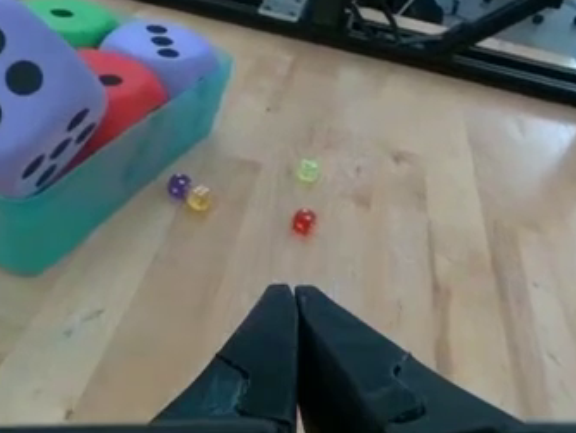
1. Which way and how far, horizontally and vertically, to line the fingers up with the green die at 76,18?
14.3cm to the left; 4.6cm up
2. Calculate the end-effector-frame translation, excluding approach, that aligns the gripper with the red die at 135,92.
8.1cm to the left; 0.1cm up
3. Operator check: the shallow teal plastic tray at 19,233 left or right of TCP?
Left
